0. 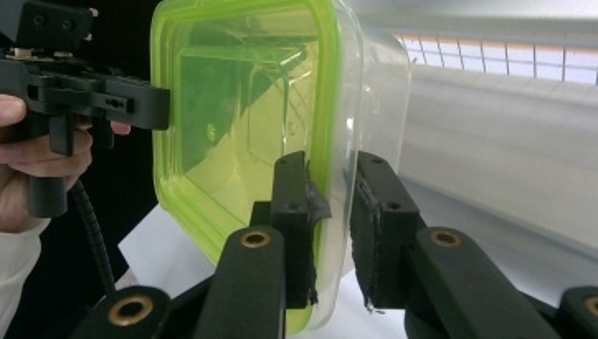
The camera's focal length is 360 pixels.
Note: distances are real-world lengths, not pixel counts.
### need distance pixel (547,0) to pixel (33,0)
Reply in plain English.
About 0.282 m.

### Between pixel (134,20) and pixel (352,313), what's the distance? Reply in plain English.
Around 1.112 m, point to point.

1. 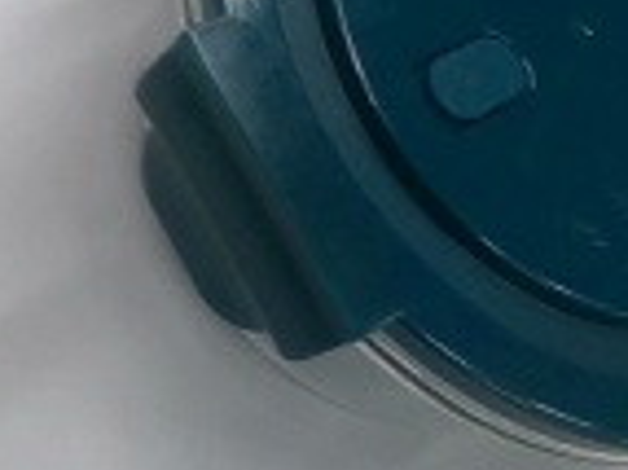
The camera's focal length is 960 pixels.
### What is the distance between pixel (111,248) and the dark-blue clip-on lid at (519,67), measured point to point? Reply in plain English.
I'd say 0.086 m.

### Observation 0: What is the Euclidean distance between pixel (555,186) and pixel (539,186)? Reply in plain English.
Looks like 0.011 m.

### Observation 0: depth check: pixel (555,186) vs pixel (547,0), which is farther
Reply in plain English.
That's pixel (555,186).

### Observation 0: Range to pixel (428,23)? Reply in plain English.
Estimated at 0.197 m.

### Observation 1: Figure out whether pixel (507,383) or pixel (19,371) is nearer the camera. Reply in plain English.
Pixel (507,383) is closer to the camera.

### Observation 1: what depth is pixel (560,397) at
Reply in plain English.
Somewhere near 0.147 m.

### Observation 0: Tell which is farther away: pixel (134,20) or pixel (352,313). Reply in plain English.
Pixel (134,20).

